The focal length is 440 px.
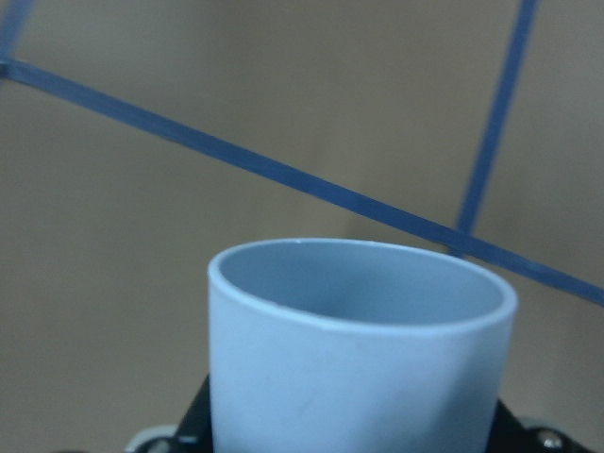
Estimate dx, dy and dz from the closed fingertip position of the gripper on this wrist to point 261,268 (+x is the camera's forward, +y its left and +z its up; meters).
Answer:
(0.000, 0.027, 0.043)

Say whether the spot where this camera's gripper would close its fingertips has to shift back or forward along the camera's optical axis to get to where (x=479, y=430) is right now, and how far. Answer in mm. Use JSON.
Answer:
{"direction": "back", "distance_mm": 51}

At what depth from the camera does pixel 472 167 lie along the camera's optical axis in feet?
0.752

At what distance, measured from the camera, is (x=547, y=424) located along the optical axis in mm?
228

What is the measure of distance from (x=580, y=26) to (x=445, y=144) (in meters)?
0.103

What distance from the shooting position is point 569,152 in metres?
0.235

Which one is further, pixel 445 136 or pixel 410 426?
pixel 445 136

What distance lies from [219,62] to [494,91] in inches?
5.67

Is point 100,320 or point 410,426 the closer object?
point 410,426

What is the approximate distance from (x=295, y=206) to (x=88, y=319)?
0.369 feet

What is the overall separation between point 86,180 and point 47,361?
8.7 cm

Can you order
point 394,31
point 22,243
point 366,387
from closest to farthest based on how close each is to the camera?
point 366,387
point 22,243
point 394,31

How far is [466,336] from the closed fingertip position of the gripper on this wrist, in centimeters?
5.3

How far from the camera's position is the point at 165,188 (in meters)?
0.212

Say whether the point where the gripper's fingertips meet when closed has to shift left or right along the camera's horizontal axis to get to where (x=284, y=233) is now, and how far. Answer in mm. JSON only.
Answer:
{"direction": "left", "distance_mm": 22}

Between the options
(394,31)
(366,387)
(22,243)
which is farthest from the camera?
(394,31)

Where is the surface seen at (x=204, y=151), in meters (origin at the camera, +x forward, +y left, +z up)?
(0.215, 0.048, 0.037)

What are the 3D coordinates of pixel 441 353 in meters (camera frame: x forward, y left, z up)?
(0.106, -0.033, -0.030)

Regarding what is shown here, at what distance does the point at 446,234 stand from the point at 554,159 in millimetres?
73

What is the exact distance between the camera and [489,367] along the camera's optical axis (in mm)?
167

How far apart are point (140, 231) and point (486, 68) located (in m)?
0.196

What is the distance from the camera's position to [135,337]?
0.208 metres

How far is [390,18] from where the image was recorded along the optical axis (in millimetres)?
227

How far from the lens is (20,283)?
0.668 feet

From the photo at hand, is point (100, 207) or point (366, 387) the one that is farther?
point (100, 207)

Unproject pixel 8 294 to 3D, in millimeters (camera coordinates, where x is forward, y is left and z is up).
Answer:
(203, 137, -31)

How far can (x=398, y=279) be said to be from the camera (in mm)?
162
